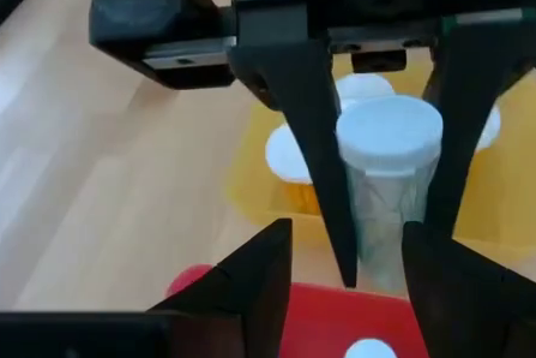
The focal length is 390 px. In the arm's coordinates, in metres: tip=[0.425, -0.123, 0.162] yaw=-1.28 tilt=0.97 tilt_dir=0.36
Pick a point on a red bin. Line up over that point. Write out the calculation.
Red bin: pixel (308, 340)
Spot straight below the gripper: (349, 267)
Offset right in the image ~ -0.023 m
Offset up in the image ~ -0.003 m
Image right, in the arm's axes = (cos(yaw), sin(yaw)) = (cos(-1.28), sin(-1.28)) = (0.287, -0.958)
Image up, in the arm's axes = (-sin(yaw), cos(yaw)) = (0.958, 0.287)
Move = offset right * image right + offset up * image up = -0.023 * (0.287, -0.958) + (-0.003) * (0.958, 0.287) = (-0.009, 0.021) m
Goal = tip + move = (0.425, -0.123) + (-0.009, 0.021) = (0.416, -0.102) m
Length of the move = sqrt((-0.009)**2 + 0.021**2) = 0.023 m
Lined up before the move (within 0.02 m)? 0.023 >= 0.02, so no
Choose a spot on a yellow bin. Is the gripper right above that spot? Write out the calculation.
Yellow bin: pixel (524, 184)
Spot straight below the gripper: (349, 267)
Offset right in the image ~ 0.119 m
Offset up in the image ~ 0.096 m
Image right, in the arm's axes = (cos(yaw), sin(yaw)) = (cos(-1.28), sin(-1.28)) = (0.287, -0.958)
Image up, in the arm's axes = (-sin(yaw), cos(yaw)) = (0.958, 0.287)
Move = offset right * image right + offset up * image up = 0.119 * (0.287, -0.958) + 0.096 * (0.958, 0.287) = (0.126, -0.086) m
Goal = tip + move = (0.425, -0.123) + (0.126, -0.086) = (0.551, -0.209) m
Length of the move = sqrt(0.126**2 + (-0.086)**2) = 0.153 m
Lined up (within 0.02 m)? 0.153 >= 0.02, so no
